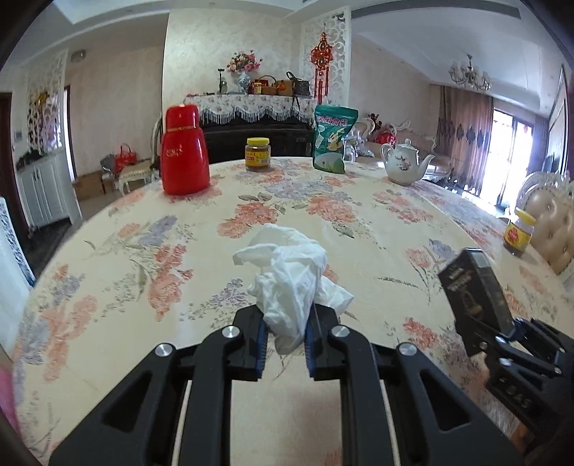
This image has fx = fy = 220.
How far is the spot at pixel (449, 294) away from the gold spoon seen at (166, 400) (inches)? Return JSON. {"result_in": null}
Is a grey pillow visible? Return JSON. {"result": false}
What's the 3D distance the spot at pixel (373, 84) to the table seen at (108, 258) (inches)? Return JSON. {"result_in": 168.0}
